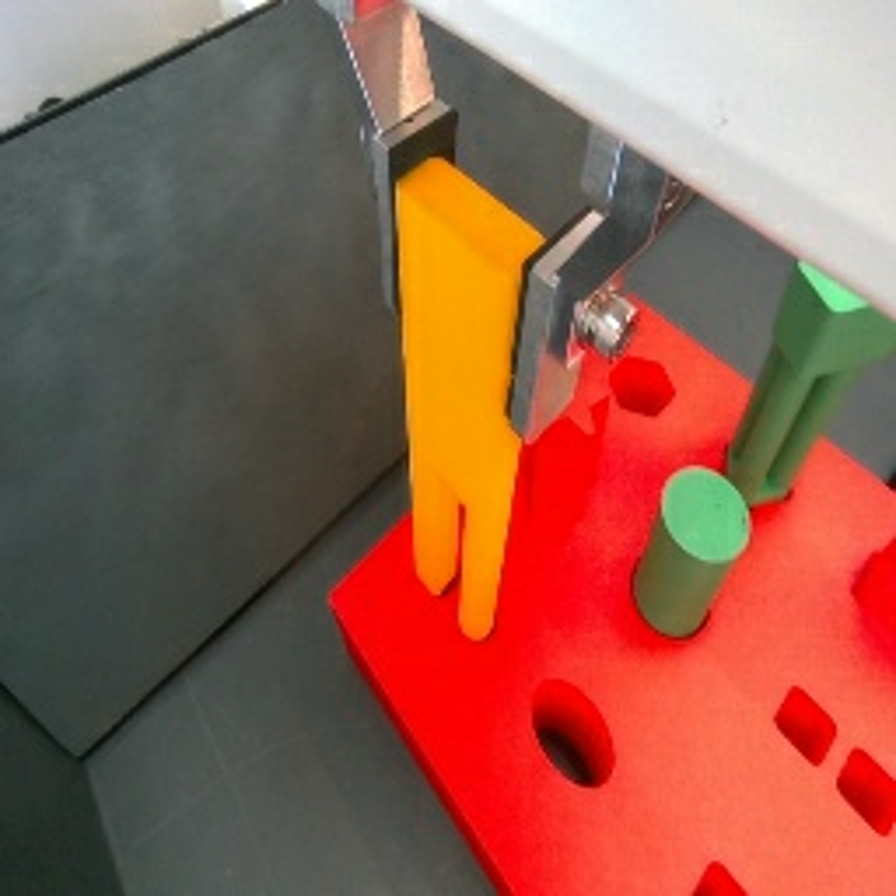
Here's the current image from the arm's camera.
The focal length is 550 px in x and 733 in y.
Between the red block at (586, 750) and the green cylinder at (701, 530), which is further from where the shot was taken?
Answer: the red block
